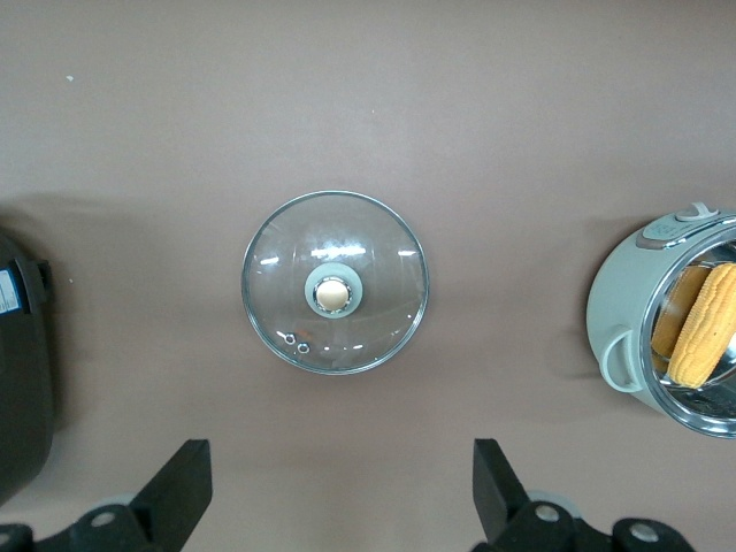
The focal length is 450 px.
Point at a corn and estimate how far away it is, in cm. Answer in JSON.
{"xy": [702, 327], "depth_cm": 49.4}
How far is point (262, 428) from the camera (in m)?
0.610
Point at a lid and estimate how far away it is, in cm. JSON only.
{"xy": [335, 284], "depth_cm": 51.8}
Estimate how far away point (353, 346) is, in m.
0.593
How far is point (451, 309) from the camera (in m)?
0.587
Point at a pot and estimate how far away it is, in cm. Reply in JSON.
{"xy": [627, 316], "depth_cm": 50.0}
